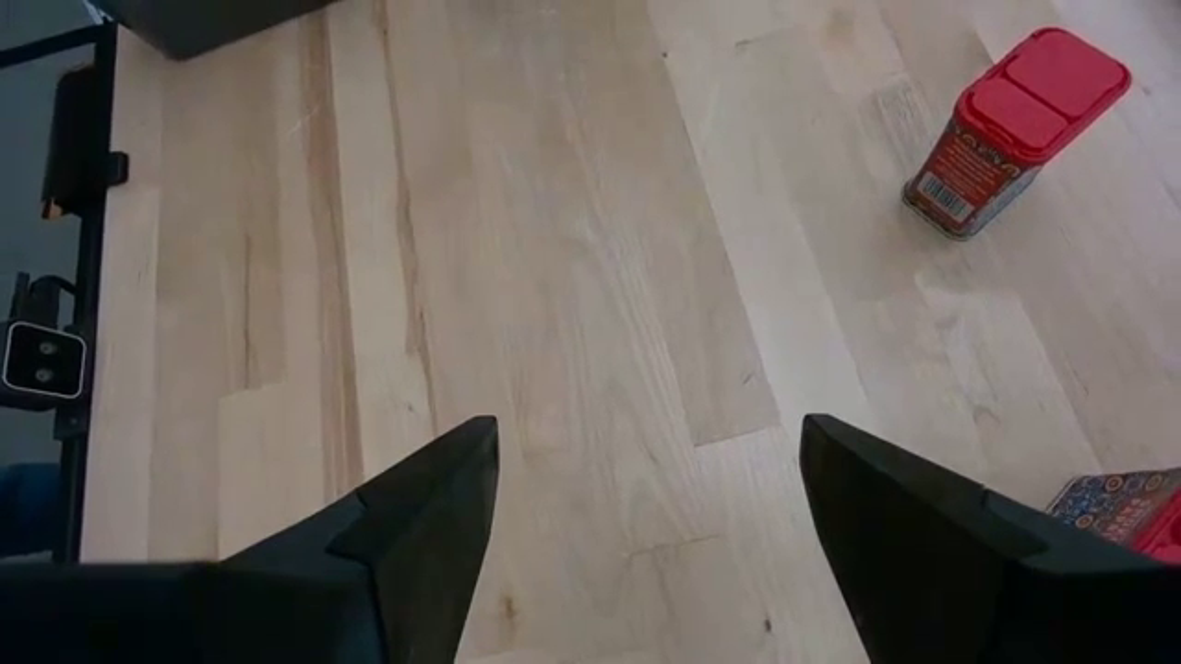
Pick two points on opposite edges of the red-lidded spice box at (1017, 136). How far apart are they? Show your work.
Actual size ≈ 4.7 cm
Edges: (969, 87), (1044, 164)
Apparent size = √((1044 - 969)² + (164 - 87)²) = 107 px
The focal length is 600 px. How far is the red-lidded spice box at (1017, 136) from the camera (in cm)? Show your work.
Depth = focal length · actual size / apparent size = 600 · 4.7 / 107 = 26.4 cm
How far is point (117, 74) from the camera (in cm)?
47.5
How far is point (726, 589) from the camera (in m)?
0.296
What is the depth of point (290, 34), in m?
0.457
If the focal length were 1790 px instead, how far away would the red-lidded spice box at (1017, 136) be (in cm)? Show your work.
Depth = focal length · actual size / apparent size = 1790 · 4.7 / 107 = 78.6 cm
